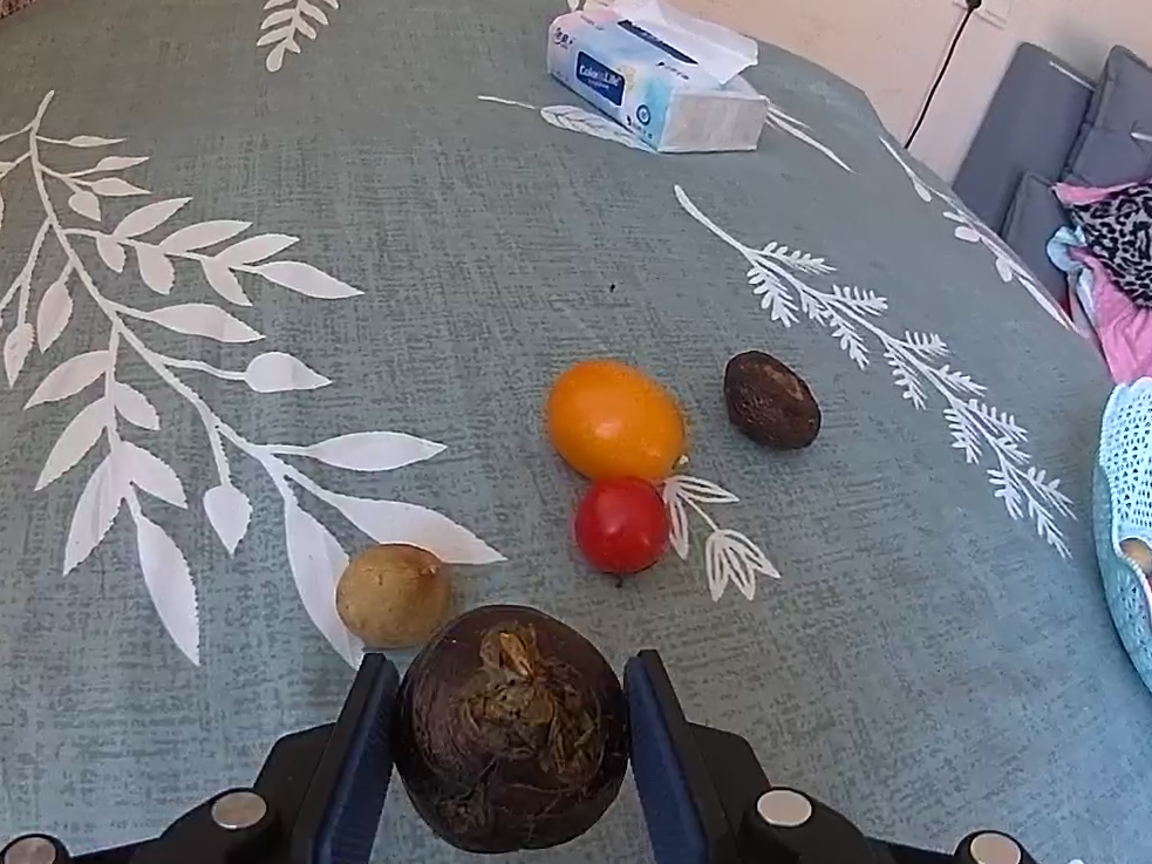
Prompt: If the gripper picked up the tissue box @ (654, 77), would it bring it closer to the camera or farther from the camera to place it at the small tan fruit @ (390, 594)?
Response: closer

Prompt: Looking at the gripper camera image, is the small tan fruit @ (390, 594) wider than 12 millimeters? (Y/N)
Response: Y

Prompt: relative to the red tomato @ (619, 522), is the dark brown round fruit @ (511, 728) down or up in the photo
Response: down

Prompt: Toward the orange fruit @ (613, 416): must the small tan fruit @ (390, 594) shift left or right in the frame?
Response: right

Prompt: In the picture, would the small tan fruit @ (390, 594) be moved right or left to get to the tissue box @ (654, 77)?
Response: right

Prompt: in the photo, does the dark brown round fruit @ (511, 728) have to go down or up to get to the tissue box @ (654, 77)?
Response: up

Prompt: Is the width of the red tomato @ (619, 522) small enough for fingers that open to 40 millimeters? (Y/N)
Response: Y

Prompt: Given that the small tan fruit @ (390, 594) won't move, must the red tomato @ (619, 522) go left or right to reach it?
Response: left

